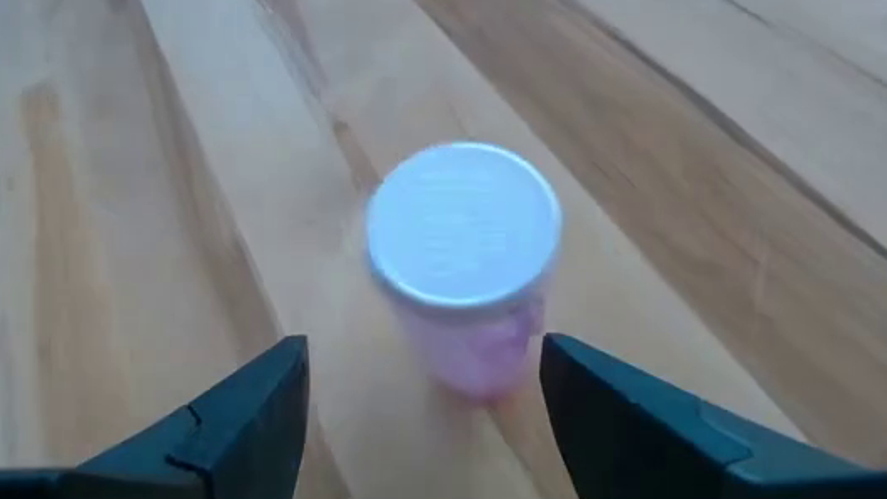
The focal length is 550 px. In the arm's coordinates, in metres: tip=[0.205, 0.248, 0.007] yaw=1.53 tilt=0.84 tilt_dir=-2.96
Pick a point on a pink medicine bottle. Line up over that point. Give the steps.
Pink medicine bottle: pixel (464, 262)
Going straight down, the gripper lands at: (435, 356)
Gap right in the picture ≈ 0.011 m
Gap up in the picture ≈ 0.000 m
Picture right, in the arm's axes = (cos(yaw), sin(yaw)) = (cos(1.53), sin(1.53)) = (0.041, 0.999)
Picture up, in the arm's axes = (-sin(yaw), cos(yaw)) = (-0.999, 0.041)
Move = gap right × picture right + gap up × picture up = 0.011 × (0.041, 0.999) + 0.000 × (-0.999, 0.041) = (0.000, 0.011) m
New position = tip + move = (0.205, 0.248) + (0.000, 0.011) = (0.205, 0.259) m
Length of the move = √(0.000² + 0.011²) = 0.011 m
Lined up before moving (within 0.02 m)? 0.011 < 0.02, so yes
